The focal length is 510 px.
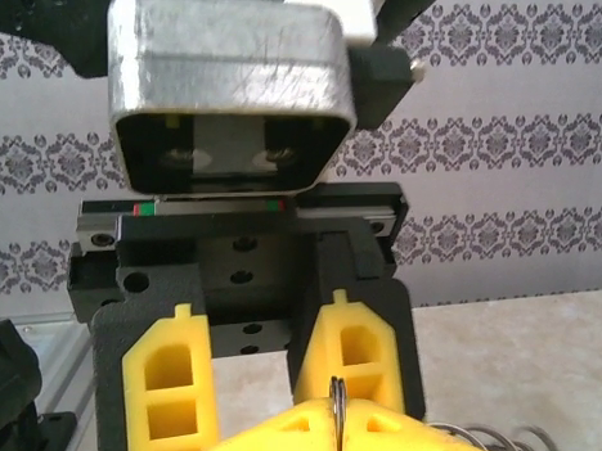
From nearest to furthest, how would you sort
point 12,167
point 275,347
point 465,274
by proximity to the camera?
1. point 275,347
2. point 12,167
3. point 465,274

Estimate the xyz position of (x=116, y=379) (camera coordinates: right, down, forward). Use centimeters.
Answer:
(-4.2, 3.5, 11.7)

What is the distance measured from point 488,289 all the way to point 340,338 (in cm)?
65.7

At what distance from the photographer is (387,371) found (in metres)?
0.13

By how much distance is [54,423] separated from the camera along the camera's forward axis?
18.80 inches

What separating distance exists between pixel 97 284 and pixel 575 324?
604 millimetres

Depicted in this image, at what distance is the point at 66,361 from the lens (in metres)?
0.59

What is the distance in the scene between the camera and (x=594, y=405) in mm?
459

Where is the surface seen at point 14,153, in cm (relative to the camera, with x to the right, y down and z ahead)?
(-33.7, -8.5, 62.2)

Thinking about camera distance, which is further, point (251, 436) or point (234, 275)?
point (234, 275)

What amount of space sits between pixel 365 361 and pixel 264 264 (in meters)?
0.04

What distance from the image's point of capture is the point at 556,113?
2.134 feet

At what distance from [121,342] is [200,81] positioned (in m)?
0.07

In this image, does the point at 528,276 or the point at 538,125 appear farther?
the point at 528,276

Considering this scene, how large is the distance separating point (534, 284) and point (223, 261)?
27.65 inches

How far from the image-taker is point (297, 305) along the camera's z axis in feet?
0.54

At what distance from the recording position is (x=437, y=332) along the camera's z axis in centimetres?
59.8

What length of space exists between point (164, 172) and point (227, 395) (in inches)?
17.28

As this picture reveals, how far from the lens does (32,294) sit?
0.68 meters

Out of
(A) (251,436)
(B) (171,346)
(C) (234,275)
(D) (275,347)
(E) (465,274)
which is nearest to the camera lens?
(A) (251,436)

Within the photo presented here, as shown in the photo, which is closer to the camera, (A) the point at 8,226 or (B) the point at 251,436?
(B) the point at 251,436

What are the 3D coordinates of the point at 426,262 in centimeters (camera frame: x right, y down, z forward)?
(17.9, 5.3, 70.9)

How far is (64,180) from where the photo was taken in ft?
2.09
